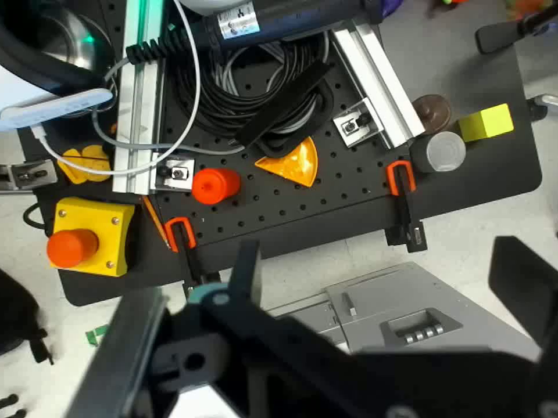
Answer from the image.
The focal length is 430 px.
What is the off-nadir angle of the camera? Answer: 5°
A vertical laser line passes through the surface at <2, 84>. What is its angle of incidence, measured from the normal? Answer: 48°
